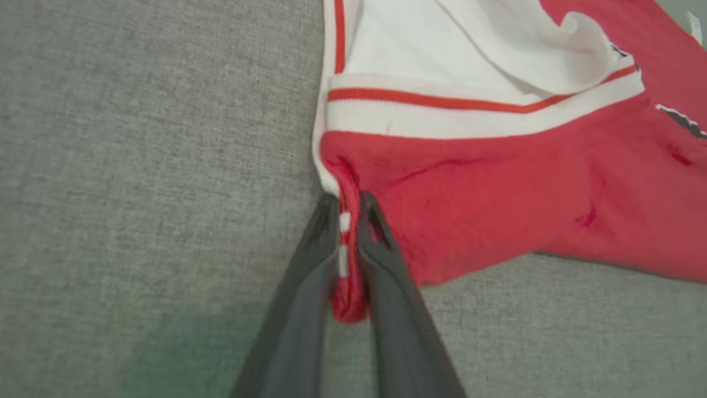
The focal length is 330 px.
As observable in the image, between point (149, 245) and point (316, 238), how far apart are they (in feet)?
0.143

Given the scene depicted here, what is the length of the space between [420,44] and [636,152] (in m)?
0.132

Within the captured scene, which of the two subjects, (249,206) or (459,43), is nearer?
(249,206)

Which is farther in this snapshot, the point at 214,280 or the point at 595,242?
the point at 595,242

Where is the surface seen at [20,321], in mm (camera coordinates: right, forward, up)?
(-76, 68, -28)

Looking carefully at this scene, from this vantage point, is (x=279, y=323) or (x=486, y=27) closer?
(x=279, y=323)

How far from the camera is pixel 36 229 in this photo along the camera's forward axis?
7.2 centimetres

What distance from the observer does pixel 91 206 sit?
0.077 metres

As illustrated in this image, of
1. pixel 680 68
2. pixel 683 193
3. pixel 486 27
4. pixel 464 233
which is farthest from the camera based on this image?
pixel 680 68

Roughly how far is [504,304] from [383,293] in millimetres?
68

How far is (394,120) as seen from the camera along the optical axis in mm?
106

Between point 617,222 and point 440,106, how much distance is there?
3.94 inches

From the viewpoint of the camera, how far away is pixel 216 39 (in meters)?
0.101

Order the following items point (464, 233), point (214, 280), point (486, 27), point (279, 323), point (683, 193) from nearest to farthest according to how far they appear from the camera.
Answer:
point (279, 323)
point (214, 280)
point (464, 233)
point (486, 27)
point (683, 193)

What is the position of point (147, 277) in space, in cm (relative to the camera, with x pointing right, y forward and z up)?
(-5.2, 7.9, -2.0)

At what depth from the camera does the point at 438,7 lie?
5.12 inches

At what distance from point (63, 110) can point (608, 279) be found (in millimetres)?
206

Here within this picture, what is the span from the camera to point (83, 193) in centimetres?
7.8

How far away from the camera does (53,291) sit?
0.234 ft

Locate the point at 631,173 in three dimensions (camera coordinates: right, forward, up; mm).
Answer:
(135, 157, 13)

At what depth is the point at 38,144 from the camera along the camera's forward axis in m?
0.076

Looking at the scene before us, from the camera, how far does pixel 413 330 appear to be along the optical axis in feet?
0.208

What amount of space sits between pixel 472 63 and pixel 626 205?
0.321ft
